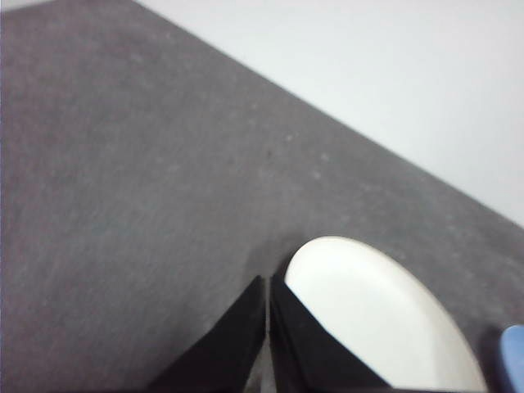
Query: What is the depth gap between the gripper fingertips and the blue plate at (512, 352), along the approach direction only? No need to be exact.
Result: 22 cm.
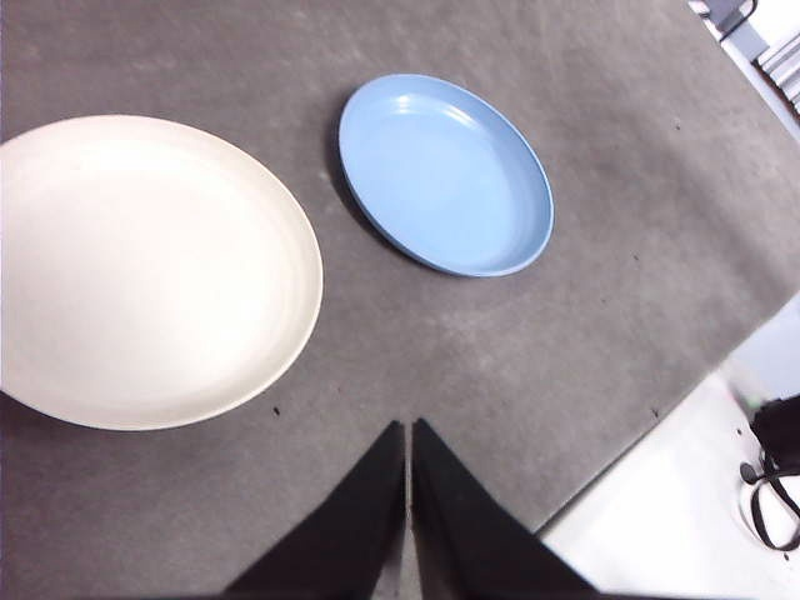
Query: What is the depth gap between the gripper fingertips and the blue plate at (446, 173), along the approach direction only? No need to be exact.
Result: 40 cm.
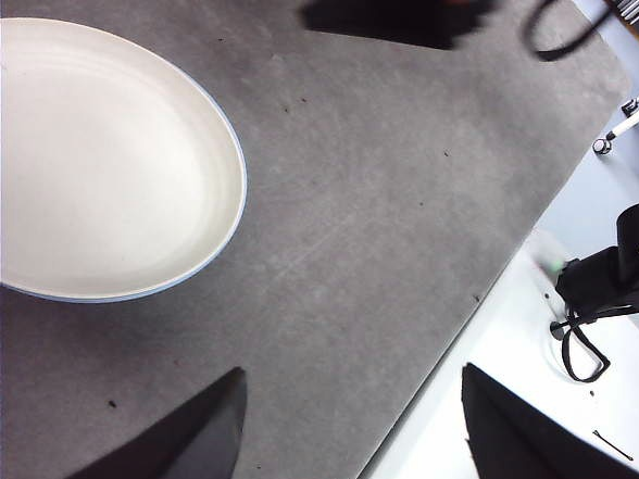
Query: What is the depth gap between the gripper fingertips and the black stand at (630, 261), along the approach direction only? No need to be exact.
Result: 31 cm.
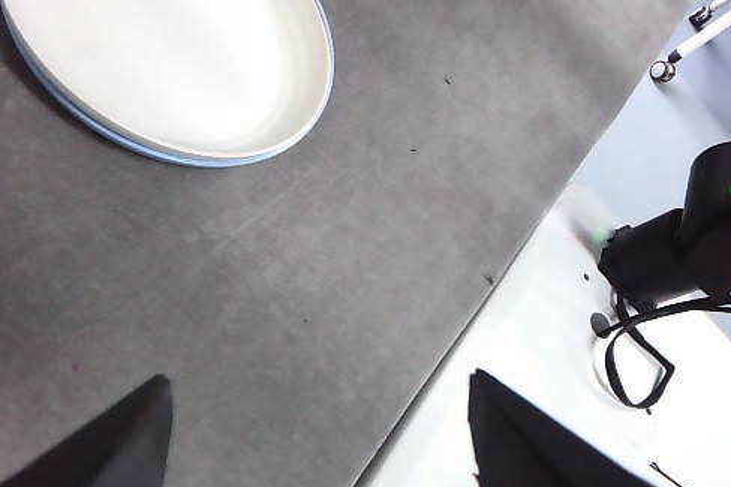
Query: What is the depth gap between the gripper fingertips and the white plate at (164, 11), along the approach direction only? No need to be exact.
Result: 33 cm.
